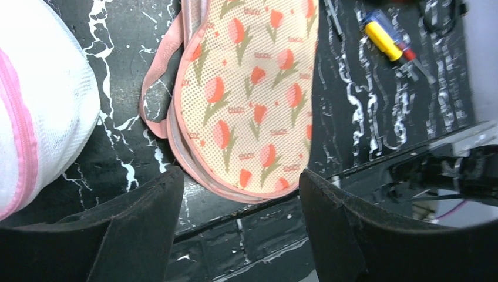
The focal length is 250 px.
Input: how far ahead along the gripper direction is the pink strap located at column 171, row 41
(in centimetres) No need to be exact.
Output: 18cm
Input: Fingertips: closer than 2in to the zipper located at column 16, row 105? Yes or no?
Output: No
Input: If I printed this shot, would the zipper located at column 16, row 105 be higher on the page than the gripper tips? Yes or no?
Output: Yes
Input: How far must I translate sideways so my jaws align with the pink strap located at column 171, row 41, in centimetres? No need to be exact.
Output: 8cm to the left
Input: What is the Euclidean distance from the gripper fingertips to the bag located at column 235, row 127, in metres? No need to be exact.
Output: 0.14m
